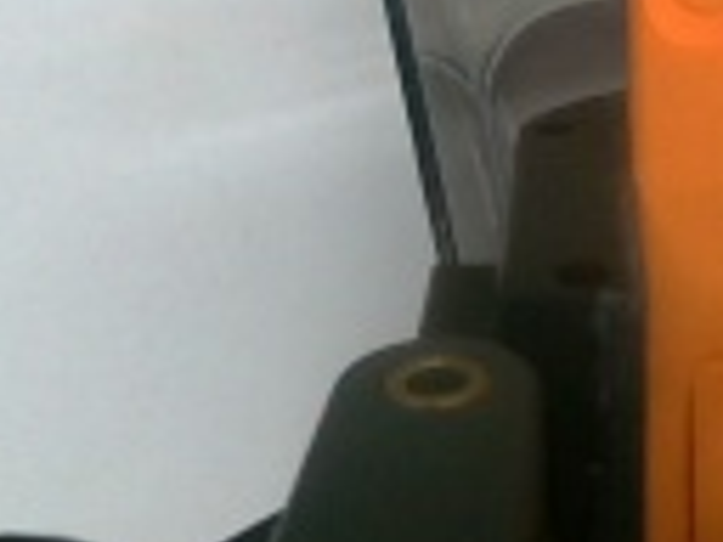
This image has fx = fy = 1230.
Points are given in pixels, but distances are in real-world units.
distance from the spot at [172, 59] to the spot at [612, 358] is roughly 16.0 cm
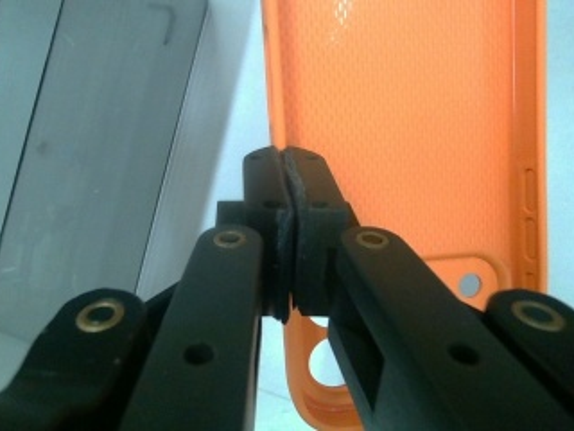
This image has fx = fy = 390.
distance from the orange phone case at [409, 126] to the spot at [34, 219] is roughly 21.0 cm
